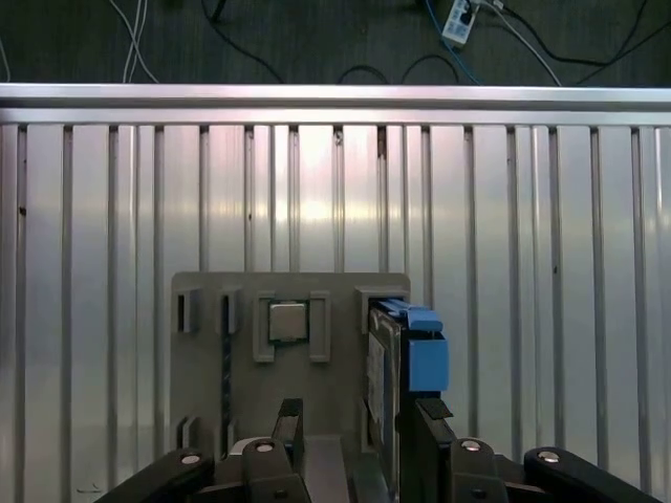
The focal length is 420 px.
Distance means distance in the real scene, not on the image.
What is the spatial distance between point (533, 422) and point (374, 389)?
0.594 ft

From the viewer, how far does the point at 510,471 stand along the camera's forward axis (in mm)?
108

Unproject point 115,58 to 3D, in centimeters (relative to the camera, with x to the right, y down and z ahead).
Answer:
(-63.7, -58.1, 120.7)

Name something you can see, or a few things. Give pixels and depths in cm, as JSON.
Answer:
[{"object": "small square chip", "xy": [287, 320], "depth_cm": 35.1}]

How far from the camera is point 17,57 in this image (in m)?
1.203

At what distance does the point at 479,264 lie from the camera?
378 millimetres

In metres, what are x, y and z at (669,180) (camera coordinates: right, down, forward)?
(0.317, -0.071, 0.388)

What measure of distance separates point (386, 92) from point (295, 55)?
3.160 ft

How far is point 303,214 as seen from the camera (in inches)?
14.68

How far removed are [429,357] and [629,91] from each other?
352 mm

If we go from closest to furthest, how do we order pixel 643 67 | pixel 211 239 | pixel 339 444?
pixel 339 444 → pixel 211 239 → pixel 643 67

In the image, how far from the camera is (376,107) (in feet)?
1.255

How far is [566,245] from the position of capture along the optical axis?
1.254ft

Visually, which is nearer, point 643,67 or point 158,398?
point 158,398

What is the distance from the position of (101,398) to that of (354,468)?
0.230m

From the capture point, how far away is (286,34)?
47.94 inches

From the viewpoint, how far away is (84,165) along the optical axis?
367 millimetres
